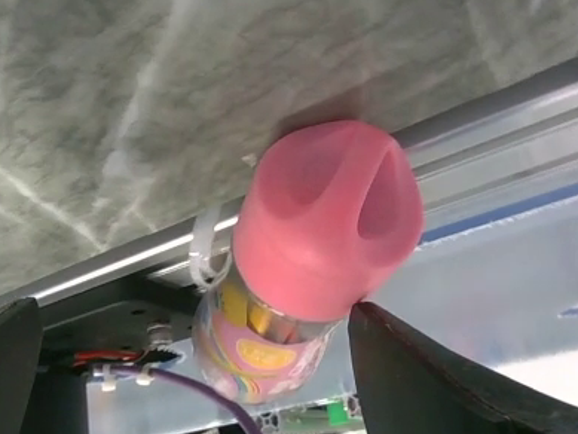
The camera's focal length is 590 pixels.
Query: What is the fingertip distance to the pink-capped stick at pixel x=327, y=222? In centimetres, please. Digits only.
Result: 4.2
